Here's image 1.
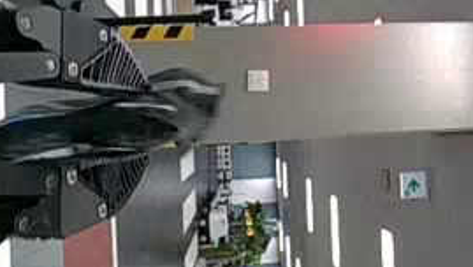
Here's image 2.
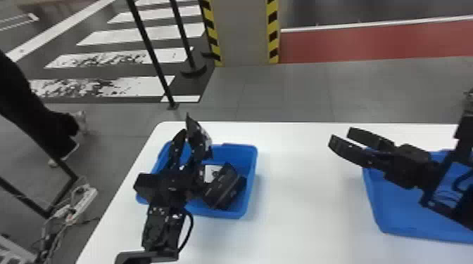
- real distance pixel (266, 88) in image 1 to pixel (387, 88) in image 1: 2.4 feet.
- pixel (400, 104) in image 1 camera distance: 7.4 feet.
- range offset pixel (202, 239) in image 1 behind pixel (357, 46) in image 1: 21.1 feet.
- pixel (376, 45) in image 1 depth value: 7.4 feet.
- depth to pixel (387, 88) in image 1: 7.4 feet.
